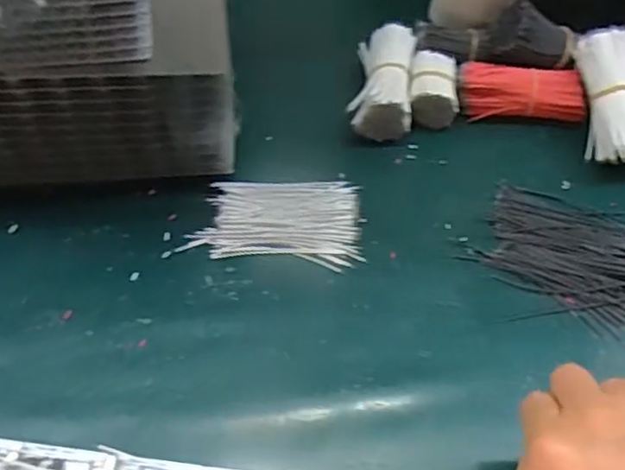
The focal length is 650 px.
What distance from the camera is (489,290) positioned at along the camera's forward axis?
38.9 cm

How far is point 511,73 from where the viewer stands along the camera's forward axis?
46.2cm

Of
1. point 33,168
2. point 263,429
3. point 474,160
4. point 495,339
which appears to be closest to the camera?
point 263,429

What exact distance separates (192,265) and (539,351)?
0.207 m

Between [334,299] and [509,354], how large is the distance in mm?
103

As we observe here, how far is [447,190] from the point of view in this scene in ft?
1.430

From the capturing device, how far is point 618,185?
0.447 meters

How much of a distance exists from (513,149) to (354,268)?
15.6 centimetres

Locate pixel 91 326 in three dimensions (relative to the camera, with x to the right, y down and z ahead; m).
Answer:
(-0.122, 0.051, 0.360)

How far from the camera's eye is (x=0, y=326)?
0.355 metres

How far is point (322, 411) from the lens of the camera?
13.34 inches

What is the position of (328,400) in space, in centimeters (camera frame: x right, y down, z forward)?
(0.8, 8.7, 34.3)

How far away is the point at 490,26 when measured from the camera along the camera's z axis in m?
0.486

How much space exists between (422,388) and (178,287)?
150 millimetres

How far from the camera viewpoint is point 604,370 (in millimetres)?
363

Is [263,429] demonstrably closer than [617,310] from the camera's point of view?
Yes

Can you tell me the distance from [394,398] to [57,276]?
0.664 feet

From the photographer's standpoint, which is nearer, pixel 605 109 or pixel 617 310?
pixel 617 310

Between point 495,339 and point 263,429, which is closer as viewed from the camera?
point 263,429

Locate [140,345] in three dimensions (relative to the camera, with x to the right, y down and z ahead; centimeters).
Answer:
(-9.4, 6.0, 35.6)

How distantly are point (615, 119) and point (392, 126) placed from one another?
14.8 cm

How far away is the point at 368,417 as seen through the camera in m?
0.336

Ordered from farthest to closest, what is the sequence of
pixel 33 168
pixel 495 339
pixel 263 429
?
pixel 33 168 → pixel 495 339 → pixel 263 429
